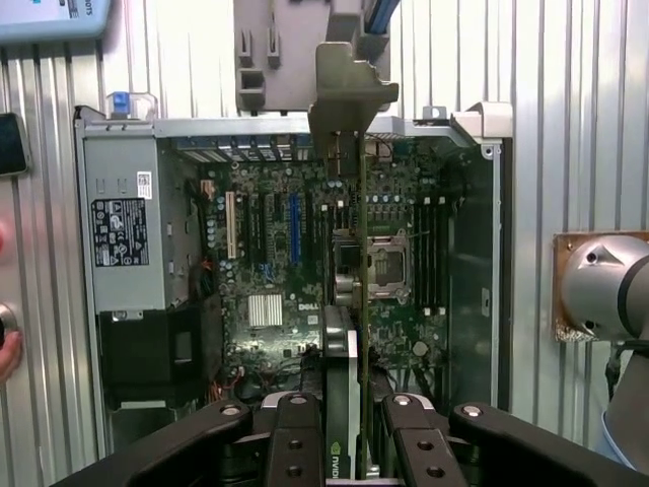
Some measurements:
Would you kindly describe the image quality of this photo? Well lit, but slightly soft and grainy.
In the actual world, the gpu located at 344,355 is how far from pixel 546,347, in mm? Answer in a sentence. They're about 578 millimetres apart.
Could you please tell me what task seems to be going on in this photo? A robot gripper seems to be handling a graphics card over an open desktop computer case.
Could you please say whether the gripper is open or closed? Closed around the card it is holding.
Find out if pixel 523,231 is farther than 800 millimetres from the camera no
is pixel 32,27 nearer to camera compared to pixel 546,347 yes
What's the distance from my viewpoint to the gpu located at 344,355, in mm? Tell me briefly. Somewhere near 128 millimetres.
